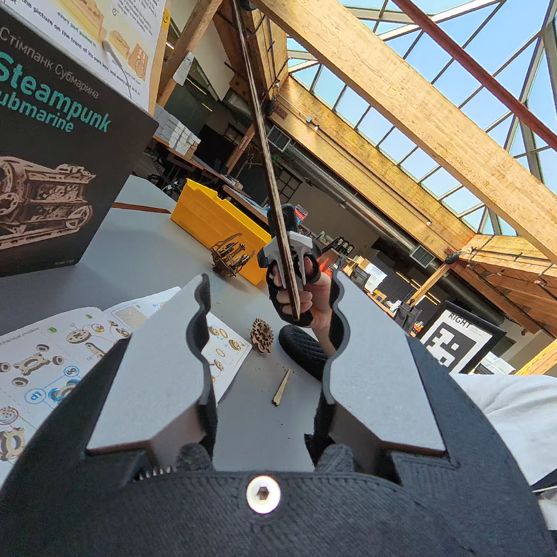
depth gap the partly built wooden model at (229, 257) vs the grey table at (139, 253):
5.8 inches
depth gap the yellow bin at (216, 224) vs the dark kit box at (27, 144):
19.5 inches
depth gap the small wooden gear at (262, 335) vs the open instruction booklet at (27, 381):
10.2 inches
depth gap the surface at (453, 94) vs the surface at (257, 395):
184.3 inches
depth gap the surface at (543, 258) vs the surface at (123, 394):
198.9 inches
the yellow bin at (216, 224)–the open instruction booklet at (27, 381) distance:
21.3 inches
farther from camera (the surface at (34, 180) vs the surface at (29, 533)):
the surface at (34, 180)
